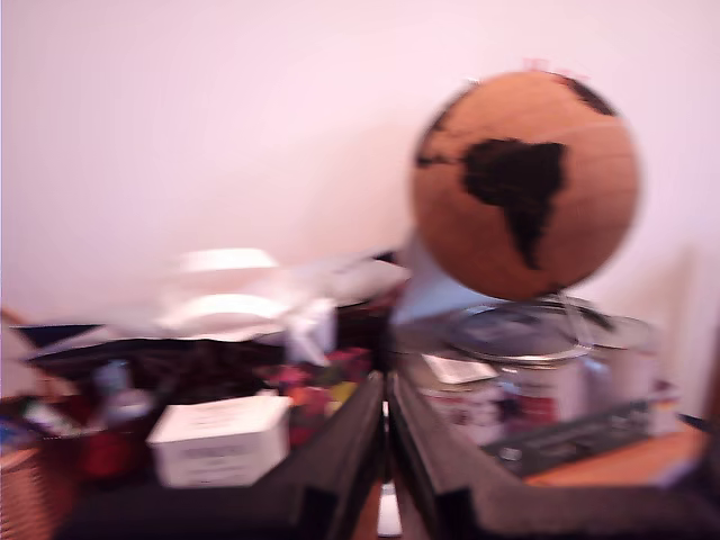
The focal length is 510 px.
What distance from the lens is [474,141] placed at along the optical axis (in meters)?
0.482

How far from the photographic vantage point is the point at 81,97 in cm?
60.5

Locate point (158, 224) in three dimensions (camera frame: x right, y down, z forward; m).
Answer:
(-0.268, -0.057, 0.666)

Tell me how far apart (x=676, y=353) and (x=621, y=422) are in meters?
0.384

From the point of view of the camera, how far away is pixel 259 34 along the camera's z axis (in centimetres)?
62.1

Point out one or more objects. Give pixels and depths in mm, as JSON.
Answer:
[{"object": "cork globe", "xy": [525, 183], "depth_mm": 469}]

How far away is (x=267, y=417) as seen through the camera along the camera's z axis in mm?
400

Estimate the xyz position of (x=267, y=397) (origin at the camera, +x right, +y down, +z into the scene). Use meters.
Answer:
(-0.082, 0.110, 0.432)

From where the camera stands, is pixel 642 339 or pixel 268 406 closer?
pixel 268 406

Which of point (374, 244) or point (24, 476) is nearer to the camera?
point (24, 476)

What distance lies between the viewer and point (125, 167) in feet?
2.101

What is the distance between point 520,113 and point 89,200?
0.522m

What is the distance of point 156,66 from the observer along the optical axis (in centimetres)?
61.2

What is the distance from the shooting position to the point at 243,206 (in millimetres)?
678

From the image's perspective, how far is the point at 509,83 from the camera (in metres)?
0.488

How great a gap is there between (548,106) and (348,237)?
0.332 metres

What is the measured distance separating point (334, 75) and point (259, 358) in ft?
1.238
